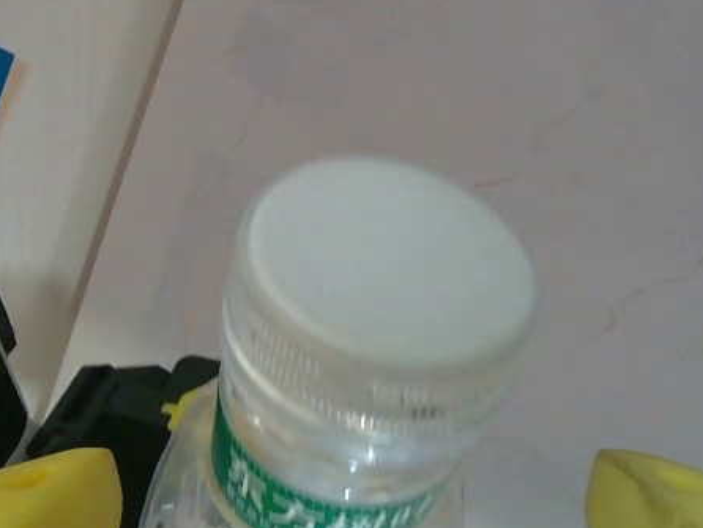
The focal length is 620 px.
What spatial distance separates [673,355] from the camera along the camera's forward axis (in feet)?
0.978

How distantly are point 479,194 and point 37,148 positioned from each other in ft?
1.693

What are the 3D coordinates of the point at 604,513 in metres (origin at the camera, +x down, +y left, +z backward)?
(0.036, -0.036, -0.089)

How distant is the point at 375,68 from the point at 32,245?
446 mm

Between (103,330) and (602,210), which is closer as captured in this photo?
(602,210)

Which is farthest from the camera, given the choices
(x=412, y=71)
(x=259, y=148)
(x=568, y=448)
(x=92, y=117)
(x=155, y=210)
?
(x=92, y=117)

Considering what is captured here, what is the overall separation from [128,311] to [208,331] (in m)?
0.135

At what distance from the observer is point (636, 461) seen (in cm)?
8.6

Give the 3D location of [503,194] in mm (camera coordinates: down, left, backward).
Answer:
(-42, -93, -379)

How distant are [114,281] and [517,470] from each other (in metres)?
0.472

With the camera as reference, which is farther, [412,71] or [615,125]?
[412,71]

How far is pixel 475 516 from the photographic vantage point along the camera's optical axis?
340 mm

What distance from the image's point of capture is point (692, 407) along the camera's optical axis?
0.943 ft

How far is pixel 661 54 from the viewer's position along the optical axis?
0.338 m

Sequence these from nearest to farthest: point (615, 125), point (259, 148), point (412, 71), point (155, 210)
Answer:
point (615, 125) < point (412, 71) < point (259, 148) < point (155, 210)

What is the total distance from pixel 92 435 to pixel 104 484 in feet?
0.323

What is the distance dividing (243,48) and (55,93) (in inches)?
9.20

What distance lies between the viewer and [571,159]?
1.170ft

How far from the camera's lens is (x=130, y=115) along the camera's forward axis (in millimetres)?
742

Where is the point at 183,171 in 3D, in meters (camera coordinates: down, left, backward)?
(-0.093, 0.167, -0.615)

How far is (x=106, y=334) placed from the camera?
63.2cm

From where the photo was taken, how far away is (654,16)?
346mm

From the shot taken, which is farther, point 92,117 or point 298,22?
point 92,117
